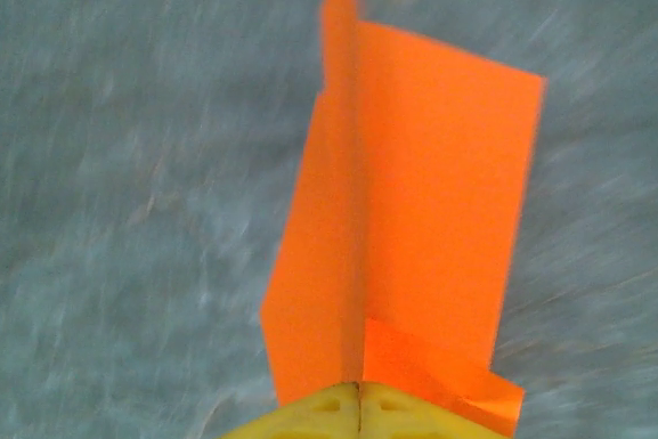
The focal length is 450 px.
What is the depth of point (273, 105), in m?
0.202
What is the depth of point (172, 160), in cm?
20.7
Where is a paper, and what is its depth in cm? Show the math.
Pixel: (387, 287)
Endpoints: (298, 183), (518, 214)
Size in pixels = sqrt((518 - 298)^2 + (214 - 183)^2) = 222 px
Physical size ≈ 9.1 cm
Depth = focal length * physical size / size in pixels = 450 * 9.1 / 222 = 18.4 cm
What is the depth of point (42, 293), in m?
0.206
